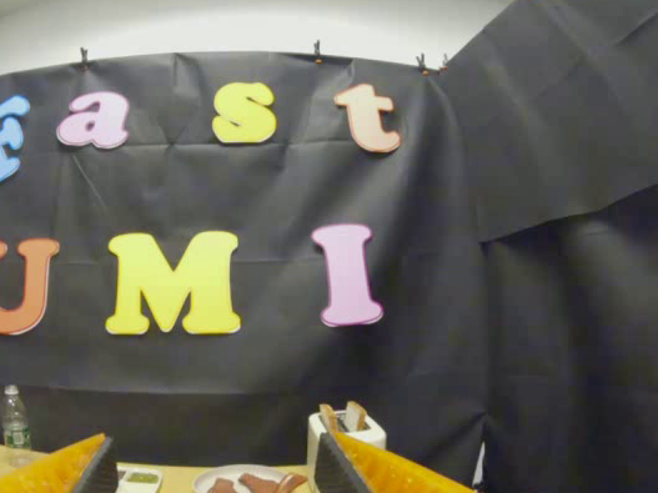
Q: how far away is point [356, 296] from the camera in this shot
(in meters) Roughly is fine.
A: about 1.06 meters
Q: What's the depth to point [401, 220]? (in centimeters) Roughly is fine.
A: about 115 centimeters
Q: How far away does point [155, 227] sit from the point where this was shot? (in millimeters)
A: about 1014 millimeters
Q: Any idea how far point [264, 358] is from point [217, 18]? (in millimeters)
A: about 1635 millimeters
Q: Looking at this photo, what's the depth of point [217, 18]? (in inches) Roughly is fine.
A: about 59 inches
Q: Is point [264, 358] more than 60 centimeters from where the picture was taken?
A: yes
